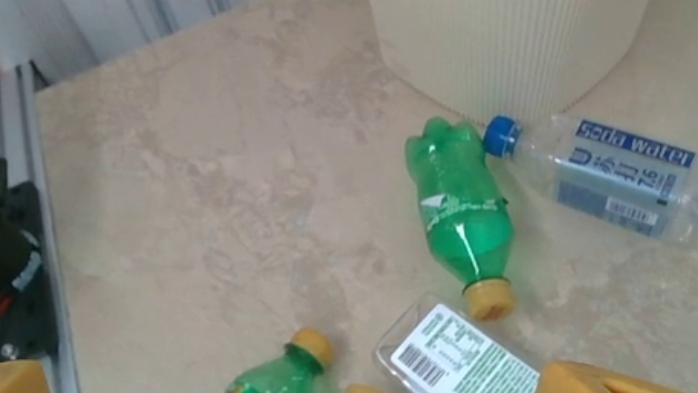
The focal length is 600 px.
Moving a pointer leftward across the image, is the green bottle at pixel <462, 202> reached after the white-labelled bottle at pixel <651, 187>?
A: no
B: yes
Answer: B
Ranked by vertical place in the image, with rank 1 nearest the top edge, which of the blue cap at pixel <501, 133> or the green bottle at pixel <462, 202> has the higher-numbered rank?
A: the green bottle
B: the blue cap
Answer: A
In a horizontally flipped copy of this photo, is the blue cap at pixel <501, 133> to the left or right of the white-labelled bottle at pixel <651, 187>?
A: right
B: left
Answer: A
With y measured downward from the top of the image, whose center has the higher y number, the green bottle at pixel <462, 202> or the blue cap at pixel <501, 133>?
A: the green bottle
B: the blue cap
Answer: A
